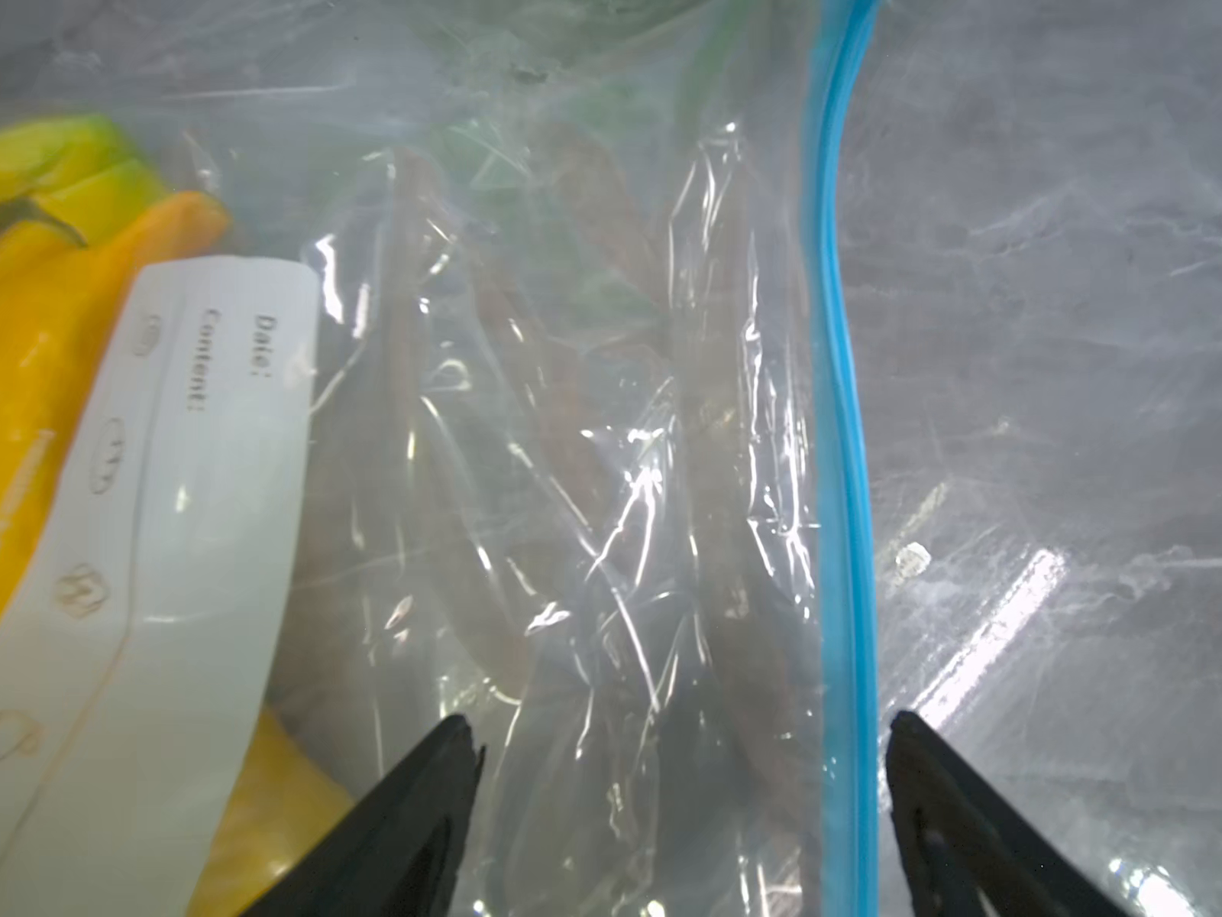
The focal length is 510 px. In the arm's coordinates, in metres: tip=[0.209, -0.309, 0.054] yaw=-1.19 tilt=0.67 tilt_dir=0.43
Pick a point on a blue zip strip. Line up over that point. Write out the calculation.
Blue zip strip: at (838, 444)
Going straight down, the gripper lands at: (690, 689)
Error right in the image ≈ 0.041 m
Error up in the image ≈ 0.060 m
Image right, in the arm's axes = (cos(yaw), sin(yaw)) = (cos(-1.19), sin(-1.19)) = (0.372, -0.928)
Image up, in the arm's axes = (-sin(yaw), cos(yaw)) = (0.928, 0.372)
Move = error right × image right + error up × image up = 0.041 × (0.372, -0.928) + 0.060 × (0.928, 0.372) = (0.071, -0.016) m
Target = tip + move = (0.209, -0.309) + (0.071, -0.016) = (0.280, -0.325) m
Distance to move = √(0.071² + (-0.016)²) = 0.073 m
Lined up before moving (within 0.02 m)? 0.073 ≥ 0.02, so no
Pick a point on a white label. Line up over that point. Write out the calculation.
White label: at (172, 508)
Going straight down, the gripper lands at: (690, 689)
Error right in the image ≈ -0.105 m
Error up in the image ≈ 0.040 m
Image right, in the arm's axes = (cos(yaw), sin(yaw)) = (cos(-1.19), sin(-1.19)) = (0.372, -0.928)
Image up, in the arm's axes = (-sin(yaw), cos(yaw)) = (0.928, 0.372)
Move = error right × image right + error up × image up = -0.105 × (0.372, -0.928) + 0.040 × (0.928, 0.372) = (-0.002, 0.112) m
Target = tip + move = (0.209, -0.309) + (-0.002, 0.112) = (0.207, -0.197) m
Distance to move = √((-0.002)² + 0.112²) = 0.112 m
Lined up before moving (within 0.02 m)? 0.112 ≥ 0.02, so no
